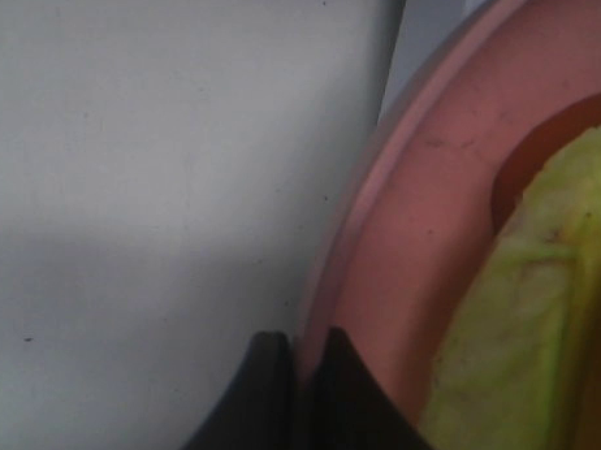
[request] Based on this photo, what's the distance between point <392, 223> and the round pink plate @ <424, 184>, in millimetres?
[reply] It's about 10 millimetres.
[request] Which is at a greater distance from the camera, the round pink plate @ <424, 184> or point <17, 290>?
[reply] Point <17, 290>.
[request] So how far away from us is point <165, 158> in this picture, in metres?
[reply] 0.190 metres or so.
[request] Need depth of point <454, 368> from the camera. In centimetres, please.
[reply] 12.6 centimetres.
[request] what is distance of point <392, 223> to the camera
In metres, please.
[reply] 0.125 metres from the camera.
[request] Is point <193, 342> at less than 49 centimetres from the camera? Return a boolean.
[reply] true
